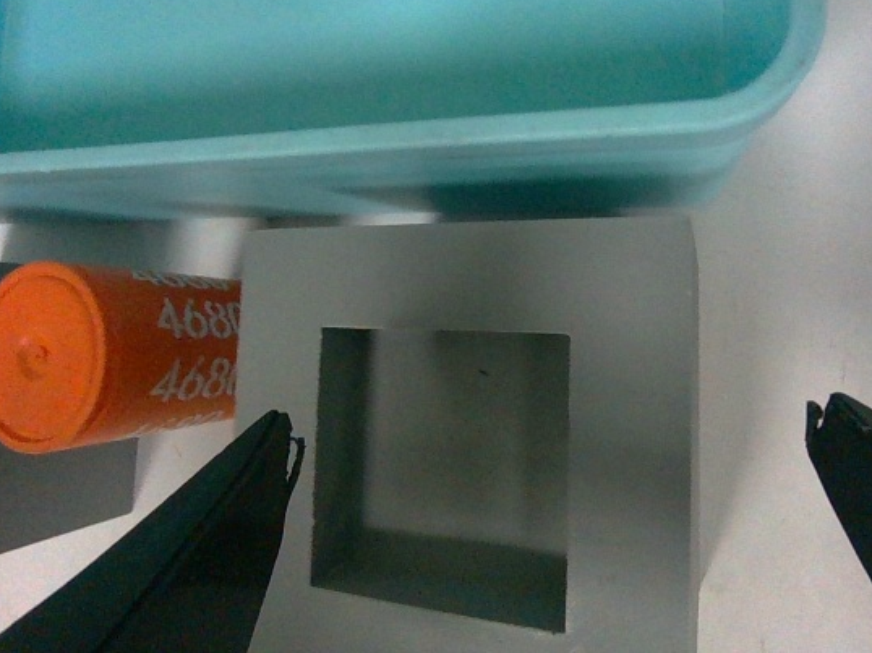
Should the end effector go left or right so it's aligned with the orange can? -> The orange can? left.
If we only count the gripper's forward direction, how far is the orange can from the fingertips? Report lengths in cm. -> Approximately 4.4 cm.
